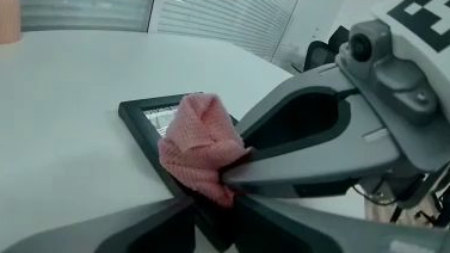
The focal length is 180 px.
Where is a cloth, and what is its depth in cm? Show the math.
Position in the image: (199, 143)
Edges: (169, 124), (237, 160)
Span in pixels = √((237 − 169)² + (160 − 124)²) = 77 px
Actual span ≈ 5.1 cm
Distance from the camera = focal length × actual span ÷ span in pixels = 180 × 5.1 ÷ 77 = 11.9 cm
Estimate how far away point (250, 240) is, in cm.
6.3
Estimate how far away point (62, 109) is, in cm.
15.0
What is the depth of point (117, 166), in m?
0.125
